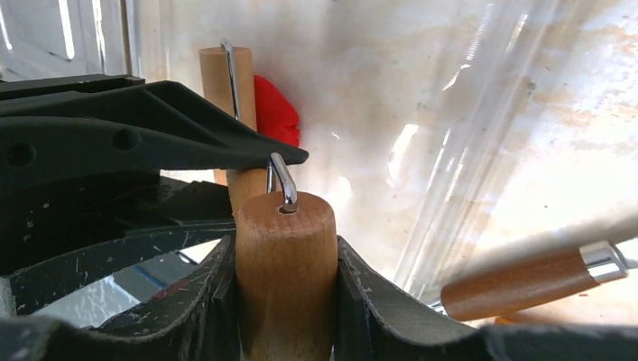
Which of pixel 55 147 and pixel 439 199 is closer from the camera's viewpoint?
pixel 55 147

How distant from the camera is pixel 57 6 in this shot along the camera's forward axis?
0.323m

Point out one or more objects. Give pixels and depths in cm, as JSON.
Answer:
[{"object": "roller drum", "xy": [286, 240], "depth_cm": 9.4}, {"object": "red dough", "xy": [278, 114], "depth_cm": 24.6}]

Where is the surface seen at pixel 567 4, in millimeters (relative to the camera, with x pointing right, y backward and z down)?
(104, -169, -74)

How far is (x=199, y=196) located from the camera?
0.616 ft

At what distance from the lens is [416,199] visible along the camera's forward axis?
23.9 centimetres

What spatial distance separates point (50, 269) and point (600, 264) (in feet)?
0.769

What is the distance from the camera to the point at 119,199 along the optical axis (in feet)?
0.570

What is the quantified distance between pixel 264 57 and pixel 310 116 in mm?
48

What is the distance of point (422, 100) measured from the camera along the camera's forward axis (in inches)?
8.38

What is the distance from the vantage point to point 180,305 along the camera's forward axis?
79 millimetres

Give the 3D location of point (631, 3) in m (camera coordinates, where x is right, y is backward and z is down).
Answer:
(0.122, -0.160, -0.069)

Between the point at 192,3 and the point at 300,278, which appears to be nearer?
the point at 300,278

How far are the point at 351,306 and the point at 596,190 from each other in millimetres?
162

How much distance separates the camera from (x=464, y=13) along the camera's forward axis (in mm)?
187

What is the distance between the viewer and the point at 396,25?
0.204m

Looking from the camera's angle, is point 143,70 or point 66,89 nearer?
point 66,89

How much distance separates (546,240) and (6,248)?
0.244m
